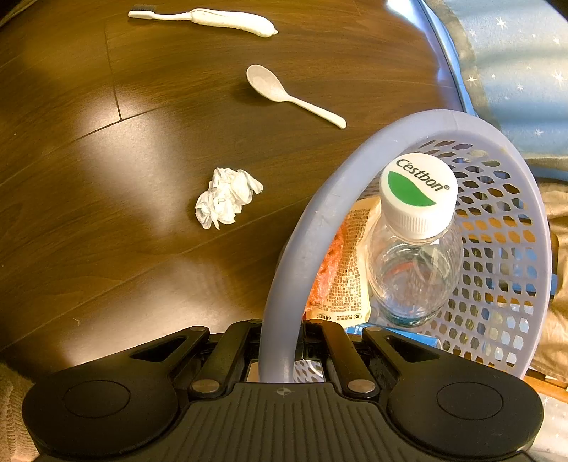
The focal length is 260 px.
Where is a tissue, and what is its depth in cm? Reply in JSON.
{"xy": [231, 188], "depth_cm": 23.2}
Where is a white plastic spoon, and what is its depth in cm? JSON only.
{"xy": [263, 80], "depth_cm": 24.5}
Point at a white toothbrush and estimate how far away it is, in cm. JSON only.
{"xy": [257, 24], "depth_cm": 22.5}
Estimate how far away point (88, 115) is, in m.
0.164
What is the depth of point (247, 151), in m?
0.253
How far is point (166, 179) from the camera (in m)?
0.214
